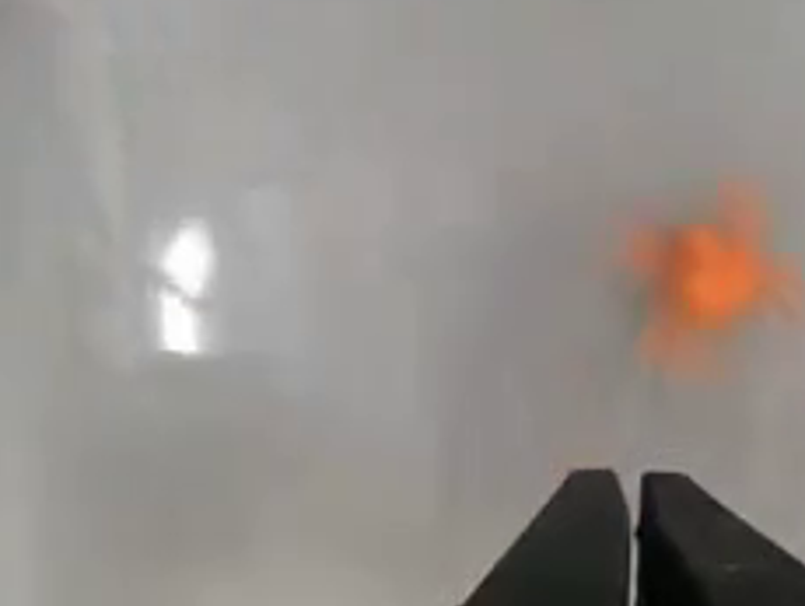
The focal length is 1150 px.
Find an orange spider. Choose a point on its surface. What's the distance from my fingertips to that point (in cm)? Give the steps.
Where the fingertips would meet: at (654, 538), depth ≈ 10.9 cm
Orange spider: at (715, 281), depth ≈ 19.0 cm
Ahead = object depth − fingertip depth = 19.0 − 10.9 = 8.1 cm
Right of the fingertips ≈ 1.8 cm
Down from the fingertips ≈ -2.9 cm
Total distance = √(ahead² + right² + down²) = √(8.1² + 1.8² + (-2.9)²) = 8.8 cm
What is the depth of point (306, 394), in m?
0.182
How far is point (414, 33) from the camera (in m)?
0.182
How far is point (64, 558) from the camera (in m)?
0.179
